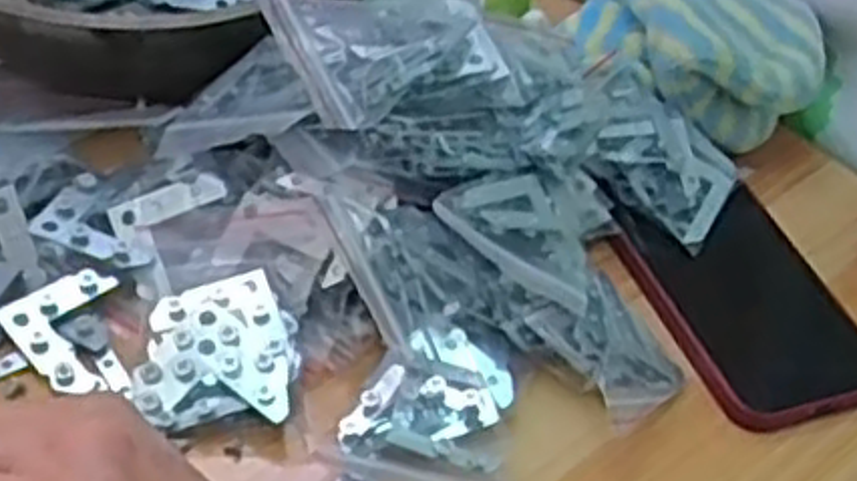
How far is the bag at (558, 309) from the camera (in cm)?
45.2
